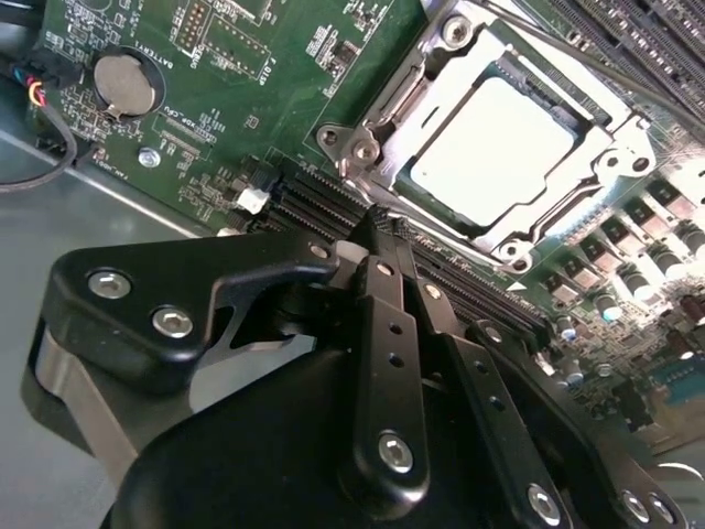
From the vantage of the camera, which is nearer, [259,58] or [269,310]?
[269,310]

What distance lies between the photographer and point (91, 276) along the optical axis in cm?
7.1

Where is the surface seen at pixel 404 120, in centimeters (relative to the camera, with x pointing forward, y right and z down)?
(14.2, 1.8, -4.6)

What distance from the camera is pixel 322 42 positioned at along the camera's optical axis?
13.6cm

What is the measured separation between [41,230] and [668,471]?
0.893 ft

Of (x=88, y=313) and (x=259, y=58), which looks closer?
(x=88, y=313)

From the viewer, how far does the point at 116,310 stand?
0.068 m

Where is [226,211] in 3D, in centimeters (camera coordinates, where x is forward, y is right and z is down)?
(17.6, -5.0, -2.1)

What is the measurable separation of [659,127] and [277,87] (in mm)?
128

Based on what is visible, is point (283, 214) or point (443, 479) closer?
point (443, 479)

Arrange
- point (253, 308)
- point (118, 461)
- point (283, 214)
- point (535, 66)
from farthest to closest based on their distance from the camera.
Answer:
point (283, 214) → point (535, 66) → point (253, 308) → point (118, 461)

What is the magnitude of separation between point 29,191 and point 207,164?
0.060 m

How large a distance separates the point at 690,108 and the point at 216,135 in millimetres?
158

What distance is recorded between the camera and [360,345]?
84 millimetres

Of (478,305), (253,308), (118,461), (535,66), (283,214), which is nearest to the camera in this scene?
(118,461)

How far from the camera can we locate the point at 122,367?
0.067 meters

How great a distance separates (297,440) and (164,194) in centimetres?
13.8

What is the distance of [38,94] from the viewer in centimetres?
13.2

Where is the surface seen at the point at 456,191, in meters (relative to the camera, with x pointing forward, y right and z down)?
(0.155, 0.038, -0.025)

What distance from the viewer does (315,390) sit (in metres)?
0.076

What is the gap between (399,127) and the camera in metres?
0.143

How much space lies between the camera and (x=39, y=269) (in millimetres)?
133

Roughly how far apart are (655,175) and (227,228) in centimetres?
15.6
